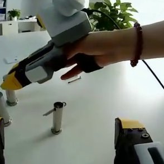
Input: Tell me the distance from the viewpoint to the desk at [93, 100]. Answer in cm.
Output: 28.3 centimeters
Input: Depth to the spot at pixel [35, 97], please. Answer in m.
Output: 0.250 meters
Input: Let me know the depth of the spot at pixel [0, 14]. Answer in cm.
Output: 349.5 centimeters
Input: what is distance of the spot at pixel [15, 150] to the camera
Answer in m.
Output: 0.137 meters
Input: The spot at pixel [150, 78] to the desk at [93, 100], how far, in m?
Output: 0.318 meters
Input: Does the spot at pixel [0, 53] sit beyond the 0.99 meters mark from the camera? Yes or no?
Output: no
